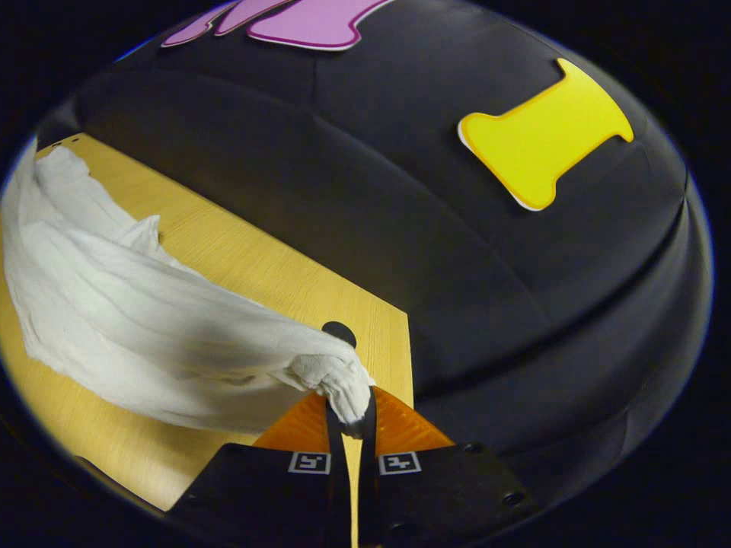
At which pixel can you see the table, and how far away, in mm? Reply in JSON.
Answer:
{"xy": [267, 266], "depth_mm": 430}

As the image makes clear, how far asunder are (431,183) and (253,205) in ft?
1.14

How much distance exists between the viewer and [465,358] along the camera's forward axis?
2.046 ft

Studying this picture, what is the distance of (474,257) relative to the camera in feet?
1.46

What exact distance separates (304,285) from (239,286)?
13.7cm

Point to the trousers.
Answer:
(115,320)

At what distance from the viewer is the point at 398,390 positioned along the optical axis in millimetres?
396

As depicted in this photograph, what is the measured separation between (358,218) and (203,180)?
0.36m

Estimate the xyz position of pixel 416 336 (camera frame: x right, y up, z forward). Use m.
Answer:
(0.143, -0.194, 0.637)

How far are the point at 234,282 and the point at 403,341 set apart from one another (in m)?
0.38

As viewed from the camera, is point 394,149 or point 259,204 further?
point 259,204

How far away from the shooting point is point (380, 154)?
33.1cm

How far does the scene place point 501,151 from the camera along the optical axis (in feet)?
0.95

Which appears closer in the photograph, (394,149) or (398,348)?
(394,149)

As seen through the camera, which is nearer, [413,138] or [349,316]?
[413,138]

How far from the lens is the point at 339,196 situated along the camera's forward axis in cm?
40.3

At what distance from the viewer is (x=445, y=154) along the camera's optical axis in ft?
1.03

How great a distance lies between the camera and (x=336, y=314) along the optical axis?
0.45 m

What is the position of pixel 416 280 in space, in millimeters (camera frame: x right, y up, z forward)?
(112, -15, 518)
